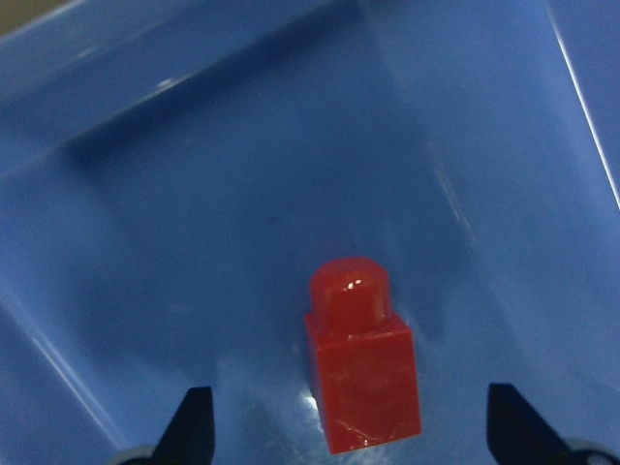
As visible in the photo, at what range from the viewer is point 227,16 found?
131mm

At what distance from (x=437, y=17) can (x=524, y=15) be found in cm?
3.3

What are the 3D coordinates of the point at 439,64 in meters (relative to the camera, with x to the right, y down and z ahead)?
(0.044, -0.059, 0.156)

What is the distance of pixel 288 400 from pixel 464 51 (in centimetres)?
14.2

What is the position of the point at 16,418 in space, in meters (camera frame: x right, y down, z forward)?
(-0.090, 0.056, 0.135)

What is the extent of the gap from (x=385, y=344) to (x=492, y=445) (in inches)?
1.63

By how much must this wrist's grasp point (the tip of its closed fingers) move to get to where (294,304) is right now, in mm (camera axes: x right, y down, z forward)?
(-19, -32, 4)

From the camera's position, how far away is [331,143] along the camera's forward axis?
6.13 inches

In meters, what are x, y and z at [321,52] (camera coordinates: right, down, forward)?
(0.003, -0.060, 0.149)

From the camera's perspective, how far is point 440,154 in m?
0.163

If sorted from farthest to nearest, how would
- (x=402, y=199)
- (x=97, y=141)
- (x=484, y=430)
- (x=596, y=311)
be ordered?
(x=596, y=311) > (x=402, y=199) > (x=97, y=141) > (x=484, y=430)

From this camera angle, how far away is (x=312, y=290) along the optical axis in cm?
15.1

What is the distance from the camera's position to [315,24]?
147mm

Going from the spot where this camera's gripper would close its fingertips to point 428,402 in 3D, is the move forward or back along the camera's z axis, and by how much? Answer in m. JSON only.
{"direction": "forward", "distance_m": 0.022}

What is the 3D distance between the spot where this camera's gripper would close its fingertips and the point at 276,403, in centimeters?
2.9

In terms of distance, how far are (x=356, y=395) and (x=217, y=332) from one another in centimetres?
5.3

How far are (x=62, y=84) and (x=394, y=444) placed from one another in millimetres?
173

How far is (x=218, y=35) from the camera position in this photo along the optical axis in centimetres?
13.5

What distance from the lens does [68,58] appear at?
0.118m

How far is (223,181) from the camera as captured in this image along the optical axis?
0.151 m

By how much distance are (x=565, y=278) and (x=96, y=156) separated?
179mm

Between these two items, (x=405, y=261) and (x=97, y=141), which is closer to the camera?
(x=97, y=141)

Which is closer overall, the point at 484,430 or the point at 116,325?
the point at 484,430

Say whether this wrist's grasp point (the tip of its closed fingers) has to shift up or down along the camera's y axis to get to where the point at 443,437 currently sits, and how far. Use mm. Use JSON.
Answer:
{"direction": "down", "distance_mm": 26}

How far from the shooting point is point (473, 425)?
0.128 meters

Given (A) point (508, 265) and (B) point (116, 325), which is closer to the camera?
(B) point (116, 325)

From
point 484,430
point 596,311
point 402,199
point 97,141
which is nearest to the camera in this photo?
point 484,430
